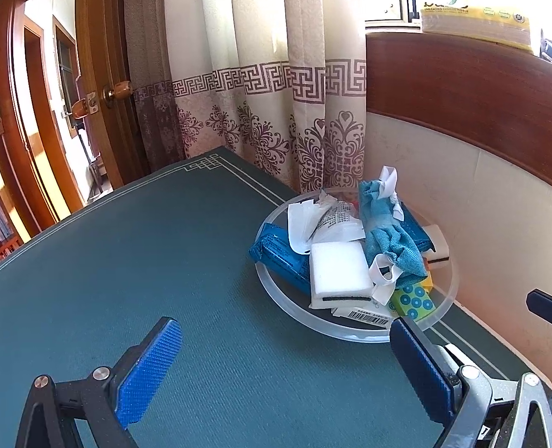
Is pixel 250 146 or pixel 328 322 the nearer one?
pixel 328 322

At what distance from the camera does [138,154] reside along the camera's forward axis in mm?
800

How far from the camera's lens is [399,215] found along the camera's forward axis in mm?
209

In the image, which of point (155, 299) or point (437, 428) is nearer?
point (437, 428)

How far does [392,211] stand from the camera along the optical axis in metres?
0.21

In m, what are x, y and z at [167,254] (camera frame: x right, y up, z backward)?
(-0.145, -0.038, -0.317)

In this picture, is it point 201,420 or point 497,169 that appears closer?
point 201,420

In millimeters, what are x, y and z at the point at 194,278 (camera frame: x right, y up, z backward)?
(-95, -62, -281)

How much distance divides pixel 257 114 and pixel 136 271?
0.971 feet

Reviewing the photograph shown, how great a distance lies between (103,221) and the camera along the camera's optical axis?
0.39 metres

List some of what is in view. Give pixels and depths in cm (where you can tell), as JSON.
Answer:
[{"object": "green mat", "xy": [140, 263], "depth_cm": 30.6}, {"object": "clear round bowl", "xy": [285, 298]}, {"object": "patterned curtain", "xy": [276, 99], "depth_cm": 36.4}, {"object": "teal cloth", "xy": [389, 239], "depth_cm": 18.8}, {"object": "wooden door", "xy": [99, 57]}, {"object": "green dotted block", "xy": [413, 304], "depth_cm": 18.5}]

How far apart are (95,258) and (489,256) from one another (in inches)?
21.33

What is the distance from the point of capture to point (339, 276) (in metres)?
0.18

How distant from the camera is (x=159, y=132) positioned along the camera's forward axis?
82.2cm

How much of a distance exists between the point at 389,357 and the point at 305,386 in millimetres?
80

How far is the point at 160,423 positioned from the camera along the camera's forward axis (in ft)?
0.49

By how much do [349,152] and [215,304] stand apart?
25.1 centimetres

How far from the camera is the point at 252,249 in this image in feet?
0.77
